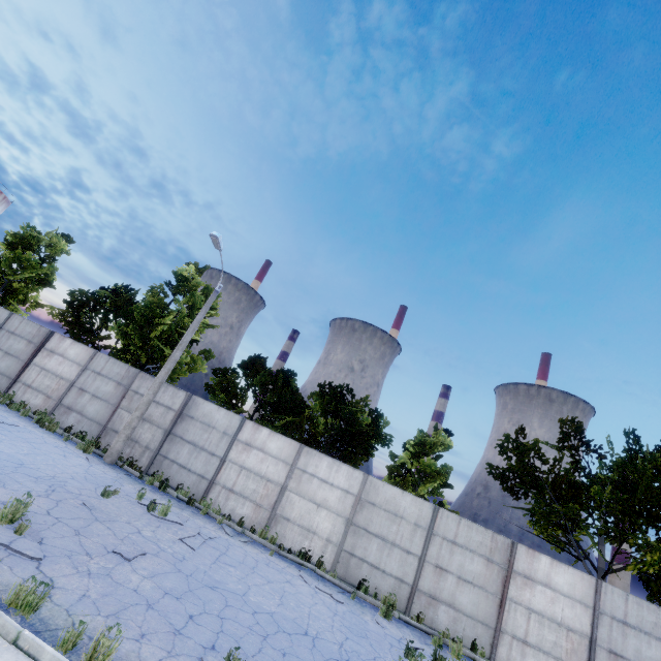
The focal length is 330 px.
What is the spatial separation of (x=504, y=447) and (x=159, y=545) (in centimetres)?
1672

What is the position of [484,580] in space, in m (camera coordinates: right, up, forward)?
(5.51, -8.94, 11.80)

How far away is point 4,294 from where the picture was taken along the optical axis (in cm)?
2158

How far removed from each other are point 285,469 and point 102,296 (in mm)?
18565

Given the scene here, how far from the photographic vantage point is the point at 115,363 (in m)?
16.4

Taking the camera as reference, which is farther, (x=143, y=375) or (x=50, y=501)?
(x=143, y=375)

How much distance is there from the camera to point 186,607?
20.8 feet

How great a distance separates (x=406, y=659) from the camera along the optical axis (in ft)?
26.6

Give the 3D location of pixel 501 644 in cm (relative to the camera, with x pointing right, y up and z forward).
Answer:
(576, -1059, 1113)

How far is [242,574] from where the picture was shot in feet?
29.1

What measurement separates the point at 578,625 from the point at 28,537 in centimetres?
1617

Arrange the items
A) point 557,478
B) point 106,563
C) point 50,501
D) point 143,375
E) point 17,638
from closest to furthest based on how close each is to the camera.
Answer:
1. point 17,638
2. point 106,563
3. point 50,501
4. point 143,375
5. point 557,478

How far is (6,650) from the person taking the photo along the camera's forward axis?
395 cm

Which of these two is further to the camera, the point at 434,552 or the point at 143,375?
the point at 143,375

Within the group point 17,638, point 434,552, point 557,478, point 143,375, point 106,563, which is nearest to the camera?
point 17,638

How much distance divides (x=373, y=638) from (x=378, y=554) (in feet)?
12.3

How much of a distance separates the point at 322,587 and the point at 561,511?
41.7 ft

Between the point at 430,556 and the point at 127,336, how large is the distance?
16.7 m

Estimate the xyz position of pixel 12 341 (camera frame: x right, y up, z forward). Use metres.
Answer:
(-16.50, -0.56, 17.17)

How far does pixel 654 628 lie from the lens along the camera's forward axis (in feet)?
36.2

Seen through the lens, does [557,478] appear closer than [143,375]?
No

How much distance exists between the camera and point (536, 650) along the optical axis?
11.0 metres

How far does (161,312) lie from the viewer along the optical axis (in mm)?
19766
